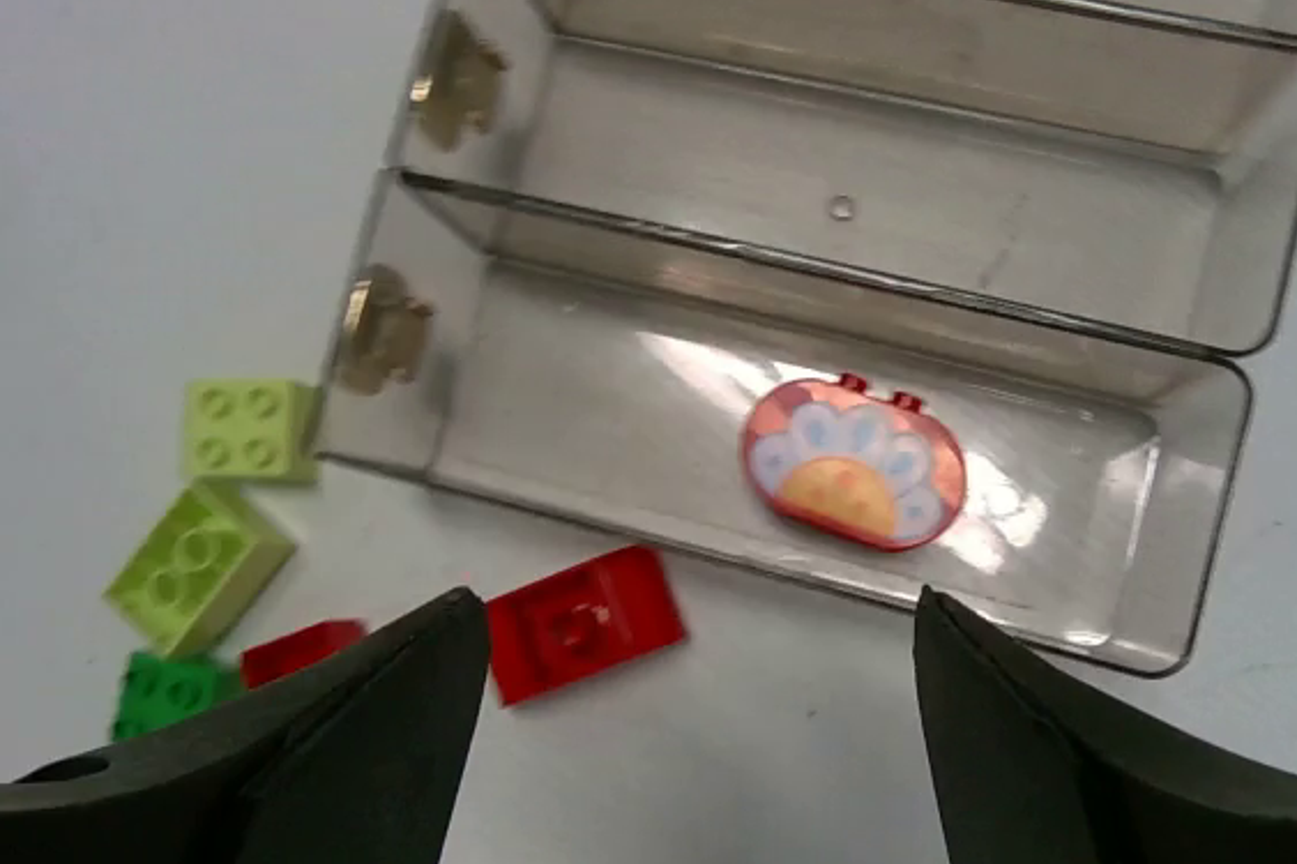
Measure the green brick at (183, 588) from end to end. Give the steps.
True size ≈ 4.8 cm
Edges: (145, 635), (250, 507)
Apparent size = √((250 - 145)² + (635 - 507)²) = 166 px
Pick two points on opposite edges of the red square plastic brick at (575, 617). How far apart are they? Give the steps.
True size ≈ 3.0 cm
Edges: (559, 575), (597, 672)
Apparent size = √((597 - 559)² + (672 - 575)²) = 104 px
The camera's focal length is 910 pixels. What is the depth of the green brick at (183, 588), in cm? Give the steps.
Distance from the camera = focal length · true size / apparent size = 910 · 4.8 / 166 = 26.3 cm
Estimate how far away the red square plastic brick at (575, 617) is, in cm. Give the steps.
Distance from the camera = focal length · true size / apparent size = 910 · 3.0 / 104 = 26.2 cm
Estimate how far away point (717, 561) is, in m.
0.27
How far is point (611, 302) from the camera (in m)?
0.28
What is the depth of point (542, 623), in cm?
25.5
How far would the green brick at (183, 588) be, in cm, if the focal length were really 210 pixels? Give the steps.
Distance from the camera = focal length · true size / apparent size = 210 · 4.8 / 166 = 6.1 cm
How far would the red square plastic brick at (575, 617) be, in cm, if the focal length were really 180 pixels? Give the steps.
Distance from the camera = focal length · true size / apparent size = 180 · 3.0 / 104 = 5.2 cm
